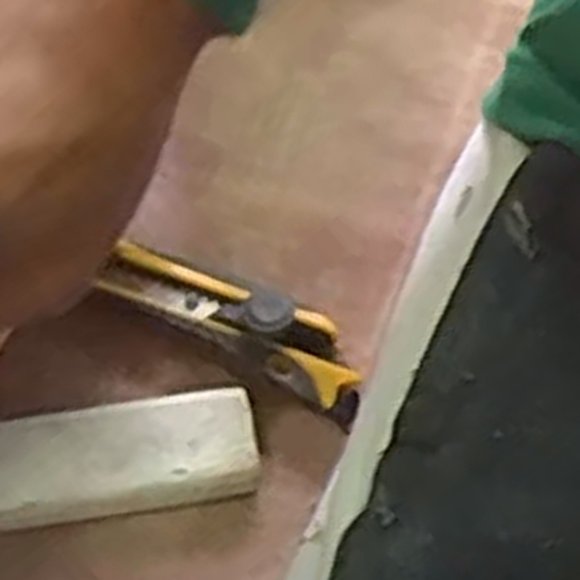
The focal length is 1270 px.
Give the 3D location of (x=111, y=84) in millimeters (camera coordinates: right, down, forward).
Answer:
(-48, -55, 345)

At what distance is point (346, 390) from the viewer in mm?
483

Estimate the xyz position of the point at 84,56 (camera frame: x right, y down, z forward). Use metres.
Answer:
(-0.055, -0.062, 0.344)

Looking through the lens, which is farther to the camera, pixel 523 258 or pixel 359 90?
pixel 359 90

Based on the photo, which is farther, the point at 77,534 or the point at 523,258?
the point at 77,534

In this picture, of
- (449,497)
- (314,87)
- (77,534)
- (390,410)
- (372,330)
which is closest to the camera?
(449,497)

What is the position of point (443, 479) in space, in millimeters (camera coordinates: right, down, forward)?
(37, 46, 306)

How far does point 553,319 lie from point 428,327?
3.3 cm

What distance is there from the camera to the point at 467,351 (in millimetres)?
323

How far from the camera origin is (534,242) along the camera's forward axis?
32.8cm

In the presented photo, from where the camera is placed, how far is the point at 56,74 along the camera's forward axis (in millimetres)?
341

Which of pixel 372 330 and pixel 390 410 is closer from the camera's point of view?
pixel 390 410

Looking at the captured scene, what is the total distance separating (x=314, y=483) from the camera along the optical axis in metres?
0.481

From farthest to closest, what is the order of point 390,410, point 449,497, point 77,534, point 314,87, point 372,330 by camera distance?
point 314,87, point 372,330, point 77,534, point 390,410, point 449,497

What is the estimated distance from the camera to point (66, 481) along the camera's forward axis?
1.518 ft

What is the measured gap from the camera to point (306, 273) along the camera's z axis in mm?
531

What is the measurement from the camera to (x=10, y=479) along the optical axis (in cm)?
46.0

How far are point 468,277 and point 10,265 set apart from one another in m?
0.122

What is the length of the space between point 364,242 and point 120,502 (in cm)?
15.5

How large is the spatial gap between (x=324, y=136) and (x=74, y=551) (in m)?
0.218

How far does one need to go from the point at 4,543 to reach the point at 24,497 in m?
0.020

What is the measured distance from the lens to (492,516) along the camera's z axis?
29.5 centimetres

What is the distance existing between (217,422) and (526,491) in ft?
0.641
